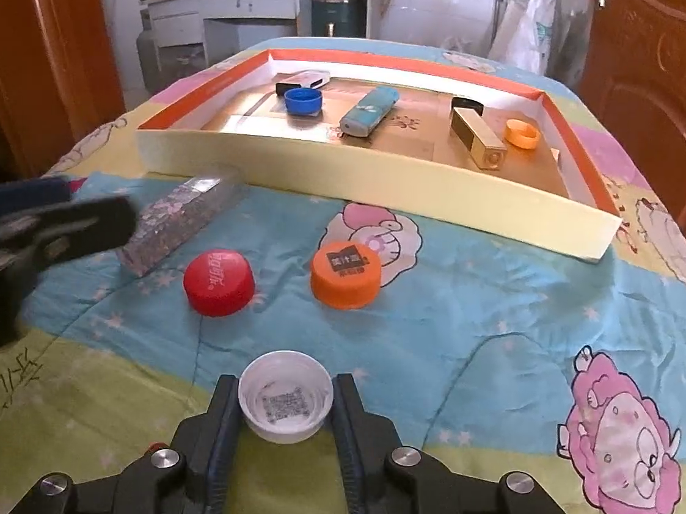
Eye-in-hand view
1. A vertical line starts at the photo's centre and slides sideways. To reach a side edge without ever crossing the red cap @ 218,281, which way should it slide, right or left?
[A] left
[B] right
[B]
2. In this photo, which edge of the wooden block @ 476,137 faces toward the blue cap @ 303,101: left or right?
[A] left
[B] right
[A]
3. Which side of the small orange cap @ 522,135 is the inner side, facing the upturned white cap @ 285,408, in the image, right or left?
[A] right
[B] left
[B]
4. When a scanner sweeps this picture from top to bottom, does it reach the small orange cap @ 522,135 later than the upturned white cap @ 285,408?
[A] yes
[B] no
[B]
5. To grab the small orange cap @ 522,135 from the side while staying clear of the upturned white cap @ 285,408, approach from its right or left side, camera's view?
[A] right
[B] left
[A]
6. Dragging a cursor across the photo from the left edge to the right edge, which would it pass first, the blue cap @ 303,101 or the wooden block @ 476,137?
[A] the wooden block
[B] the blue cap
[B]
